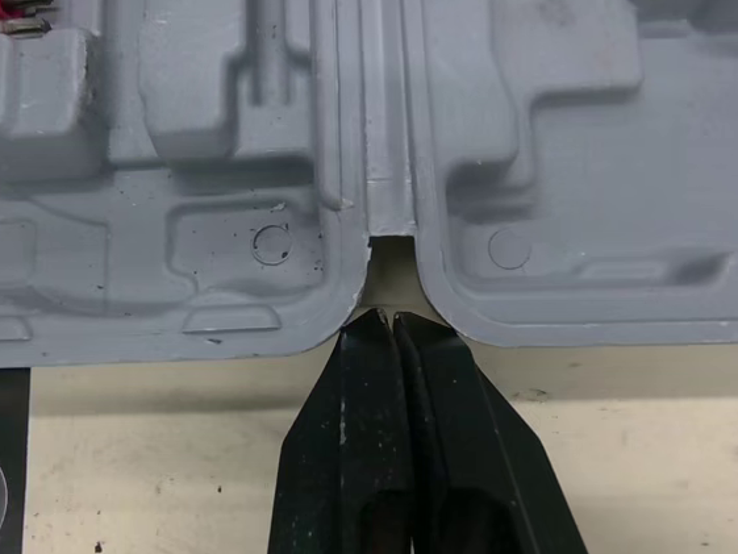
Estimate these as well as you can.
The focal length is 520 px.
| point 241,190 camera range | 10.8 cm |
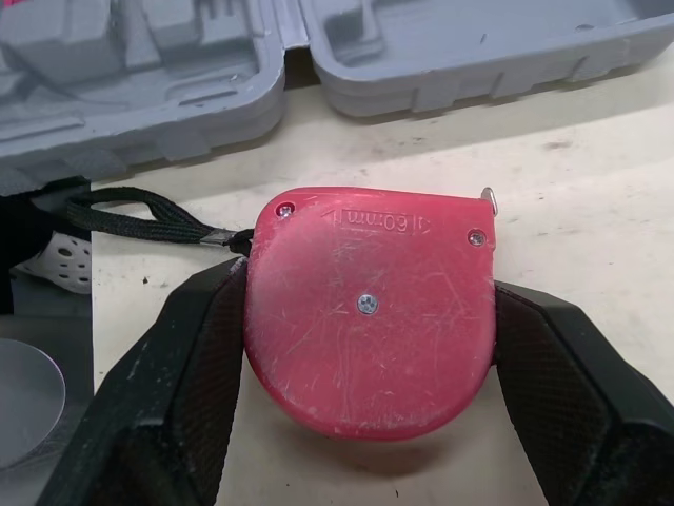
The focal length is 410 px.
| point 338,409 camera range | 8.2 cm |
